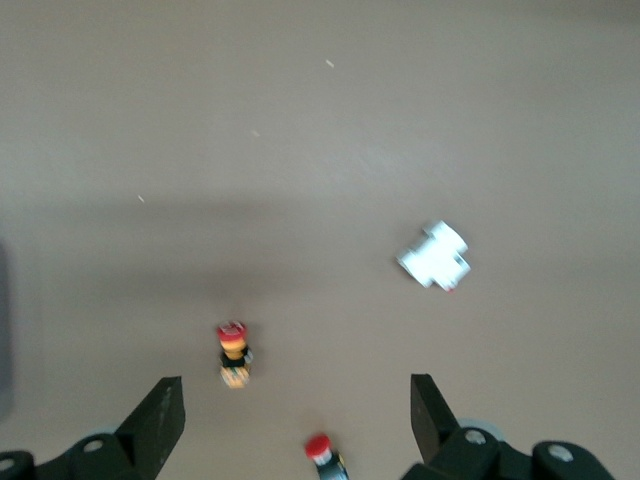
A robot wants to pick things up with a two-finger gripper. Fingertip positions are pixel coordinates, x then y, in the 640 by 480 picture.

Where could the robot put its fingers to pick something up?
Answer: [[214, 353], [259, 350]]

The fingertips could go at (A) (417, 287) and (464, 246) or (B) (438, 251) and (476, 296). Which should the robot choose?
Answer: A

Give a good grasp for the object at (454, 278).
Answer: [[399, 271], [441, 219]]

